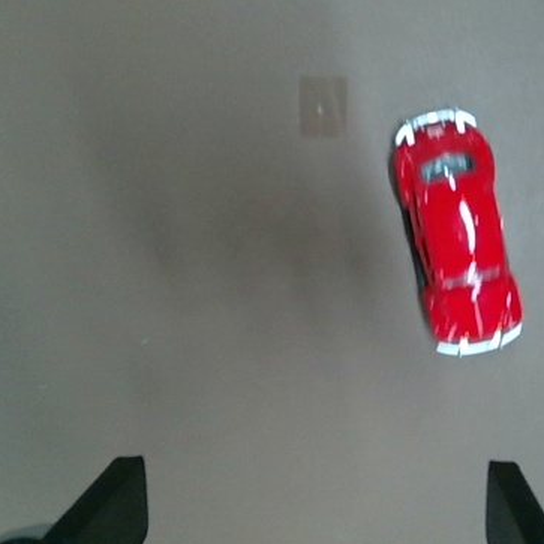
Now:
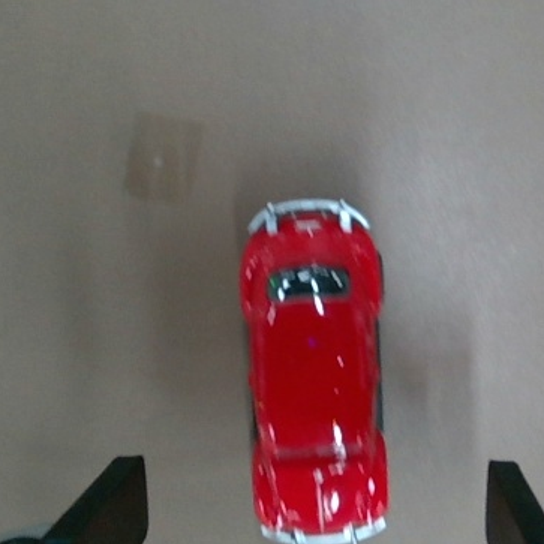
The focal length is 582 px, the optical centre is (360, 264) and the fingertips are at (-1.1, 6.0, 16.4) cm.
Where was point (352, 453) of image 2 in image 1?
[494, 277]
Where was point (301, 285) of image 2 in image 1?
[437, 174]
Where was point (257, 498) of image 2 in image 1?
[433, 325]
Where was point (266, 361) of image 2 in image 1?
[425, 227]
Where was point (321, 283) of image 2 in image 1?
[451, 170]
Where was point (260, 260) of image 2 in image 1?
[407, 161]
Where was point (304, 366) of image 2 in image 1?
[451, 225]
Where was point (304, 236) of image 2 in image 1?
[434, 139]
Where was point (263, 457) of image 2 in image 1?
[433, 293]
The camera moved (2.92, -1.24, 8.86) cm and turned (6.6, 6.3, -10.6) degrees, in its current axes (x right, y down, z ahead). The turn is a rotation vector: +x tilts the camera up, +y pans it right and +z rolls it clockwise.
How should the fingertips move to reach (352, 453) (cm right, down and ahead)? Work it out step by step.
Same point in image 1: (494, 277)
Lens distortion: small
Corrected for the turn = (494, 277) rotated by (-6.6, -6.3, 10.6) degrees = (419, 362)
Parallax in y = 362 - 453 = -91 px
Pixels from centre = 362 - 264 = 98 px
Depth = (focal length * move down - pixels from centre * move ahead) / parallax = (582 * (-1.24) - 98 * 8.86) / (-91) = (-721.68 - 868.28) / (-91) = -1589.96 / (-91) = 17.5 cm
Right of the camera = (x - centre x) * depth / focal length = (352 - 360) * 17.5 / 582 = -0.2 cm
Down from the camera = (y - centre y) * depth / focal length = (453 - 264) * 17.5 / 582 = 5.7 cm
Offset = (right, down, depth) - fingertips = (-0.2, 5.7, 17.5) - (-1.1, 6.0, 16.4) = (0.9, -0.3, 1.1) cm
If I closed now, would that point be between the fingertips? maybe
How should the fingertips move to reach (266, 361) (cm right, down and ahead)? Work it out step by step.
Same point in image 1: (425, 227)
Lens distortion: small
Corrected for the turn = (425, 227) rotated by (-6.6, -6.3, 10.6) degrees = (361, 300)
Parallax in x = 361 - 266 = 95 px
Pixels from centre = 361 - 360 = 1 px
Depth = (focal length * move right - pixels from centre * move ahead) / parallax = (582 * 2.92 - 1 * 8.86) / 95 = (1699.44 - 8.86) / 95 = 1690.58 / 95 = 17.8 cm
Right of the camera = (x - centre x) * depth / focal length = (266 - 360) * 17.8 / 582 = -2.9 cm
Down from the camera = (y - centre y) * depth / focal length = (361 - 264) * 17.8 / 582 = 3.0 cm
Offset = (right, down, depth) - fingertips = (-2.9, 3.0, 17.8) - (-1.1, 6.0, 16.4) = (-1.8, -3.0, 1.4) cm
If I closed now, would that point be between the fingertips? no
